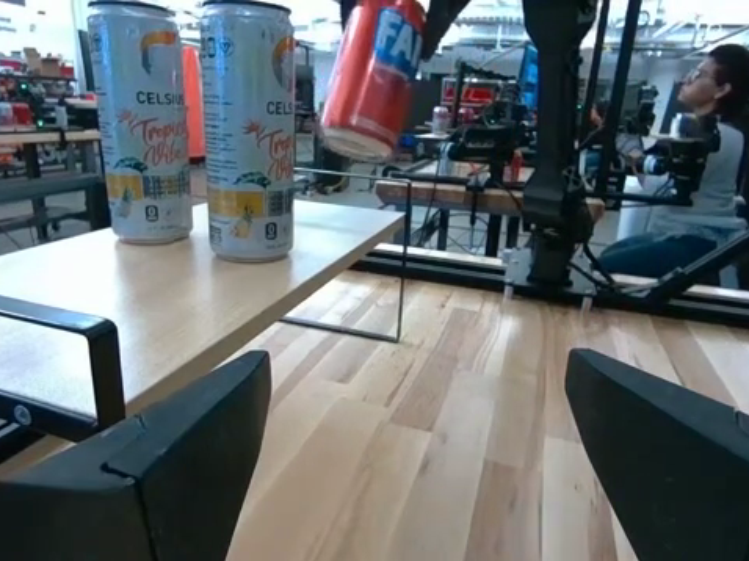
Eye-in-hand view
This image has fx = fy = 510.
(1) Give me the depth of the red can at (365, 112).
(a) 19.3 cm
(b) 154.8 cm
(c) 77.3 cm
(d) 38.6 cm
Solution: d
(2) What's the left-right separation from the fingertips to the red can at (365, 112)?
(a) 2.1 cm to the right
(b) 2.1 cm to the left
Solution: b
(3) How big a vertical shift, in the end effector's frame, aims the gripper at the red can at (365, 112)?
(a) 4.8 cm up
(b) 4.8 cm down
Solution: a
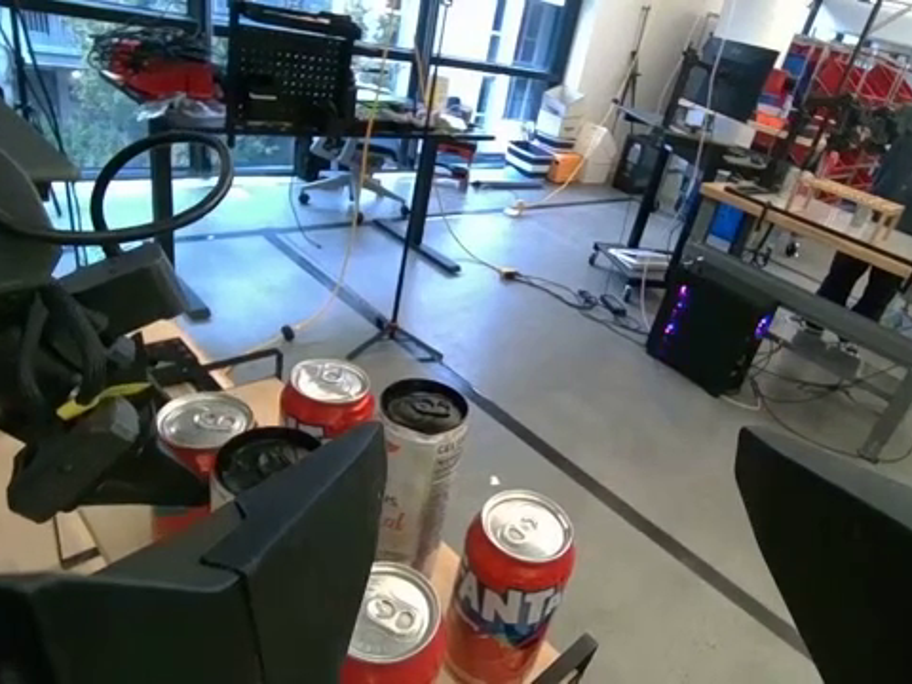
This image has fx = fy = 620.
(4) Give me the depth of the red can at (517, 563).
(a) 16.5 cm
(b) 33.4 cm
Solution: b
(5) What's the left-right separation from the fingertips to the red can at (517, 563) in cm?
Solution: 1.2 cm to the left
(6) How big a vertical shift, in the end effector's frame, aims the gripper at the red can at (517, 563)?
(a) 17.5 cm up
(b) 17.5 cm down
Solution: b
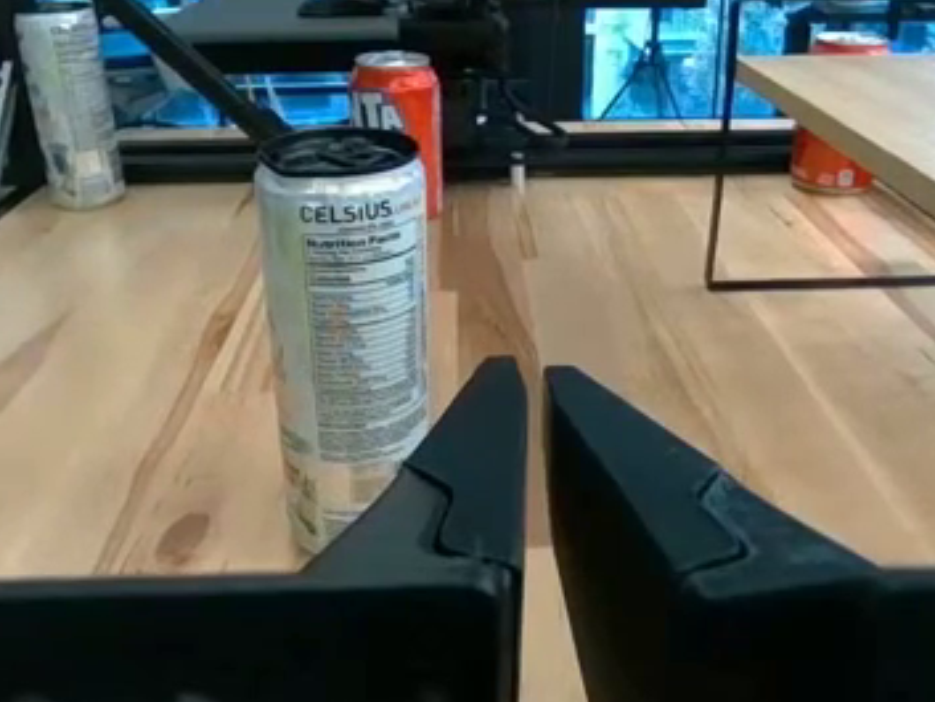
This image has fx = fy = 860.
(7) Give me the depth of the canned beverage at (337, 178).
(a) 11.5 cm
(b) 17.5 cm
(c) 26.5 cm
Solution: c
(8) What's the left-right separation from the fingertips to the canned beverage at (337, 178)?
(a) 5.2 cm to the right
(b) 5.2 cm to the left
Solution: b
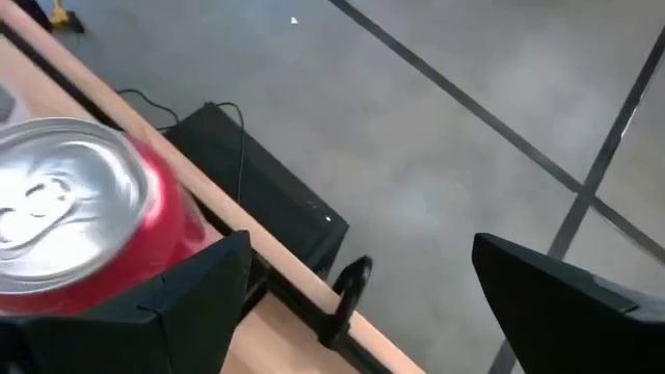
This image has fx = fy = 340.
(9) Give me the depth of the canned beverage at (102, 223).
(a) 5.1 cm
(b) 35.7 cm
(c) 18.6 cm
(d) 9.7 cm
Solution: d
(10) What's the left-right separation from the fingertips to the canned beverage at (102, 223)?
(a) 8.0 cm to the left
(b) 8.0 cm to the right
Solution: a
